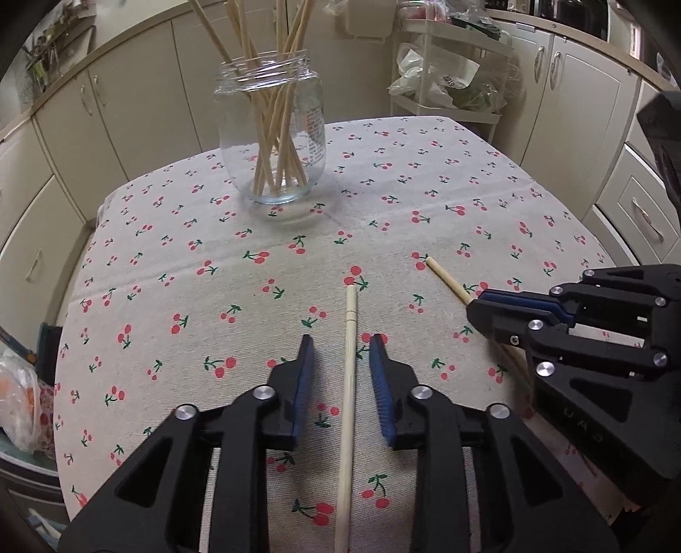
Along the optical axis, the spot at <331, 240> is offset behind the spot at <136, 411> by 7.8 centimetres.
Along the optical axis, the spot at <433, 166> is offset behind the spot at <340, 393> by 12.6 centimetres.
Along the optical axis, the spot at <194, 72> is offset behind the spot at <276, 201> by 36.8 centimetres.
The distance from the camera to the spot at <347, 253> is 17.2 centimetres.
